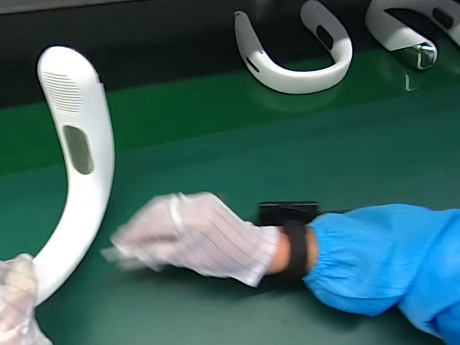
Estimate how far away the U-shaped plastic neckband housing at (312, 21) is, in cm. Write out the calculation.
Endpoints: (237, 45), (352, 45)
Real size ≈ 19.9 cm
Size in the image = 352 − 237 = 115 px
Focal length ≈ 350 px
Depth = focal length × real size ÷ size in the image = 350 × 19.9 ÷ 115 = 60.6 cm
